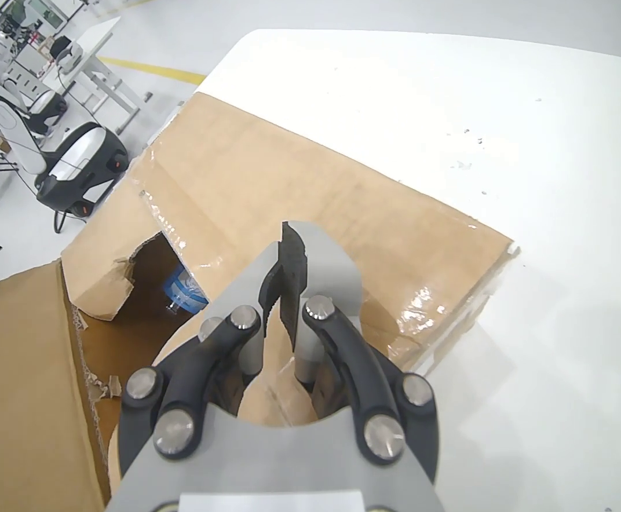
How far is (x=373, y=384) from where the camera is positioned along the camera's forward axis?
0.225 feet

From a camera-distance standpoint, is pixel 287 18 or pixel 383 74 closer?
pixel 383 74

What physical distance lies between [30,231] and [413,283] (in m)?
3.31

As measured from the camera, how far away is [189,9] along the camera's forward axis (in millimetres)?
2739

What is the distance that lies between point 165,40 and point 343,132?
3.51m

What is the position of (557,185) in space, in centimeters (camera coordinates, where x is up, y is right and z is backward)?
(6.3, 22.3, -25.4)

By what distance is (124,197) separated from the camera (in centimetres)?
24.6

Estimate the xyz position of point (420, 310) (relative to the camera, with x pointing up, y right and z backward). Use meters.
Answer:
(-0.023, 0.045, -0.120)

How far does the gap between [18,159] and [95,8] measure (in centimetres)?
511.5

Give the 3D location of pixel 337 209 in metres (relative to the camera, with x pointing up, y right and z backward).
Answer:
(0.025, 0.013, -0.155)

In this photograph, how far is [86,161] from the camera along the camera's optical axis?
1630 millimetres

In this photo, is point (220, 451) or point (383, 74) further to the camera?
point (383, 74)

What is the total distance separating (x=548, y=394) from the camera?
0.686ft

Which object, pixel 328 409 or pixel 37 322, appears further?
pixel 37 322

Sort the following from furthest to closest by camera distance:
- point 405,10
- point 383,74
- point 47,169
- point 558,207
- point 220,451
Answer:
point 47,169 → point 405,10 → point 383,74 → point 558,207 → point 220,451

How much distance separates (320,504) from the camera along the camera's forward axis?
0.05m

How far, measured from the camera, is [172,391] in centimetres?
6.3

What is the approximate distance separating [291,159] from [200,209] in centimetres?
7.7

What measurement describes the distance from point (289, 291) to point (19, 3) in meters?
7.56

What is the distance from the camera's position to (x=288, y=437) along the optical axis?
5.9 cm

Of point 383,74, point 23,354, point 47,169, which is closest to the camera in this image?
point 23,354

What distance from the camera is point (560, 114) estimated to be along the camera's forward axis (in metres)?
0.27

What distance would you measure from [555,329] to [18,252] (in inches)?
134.14
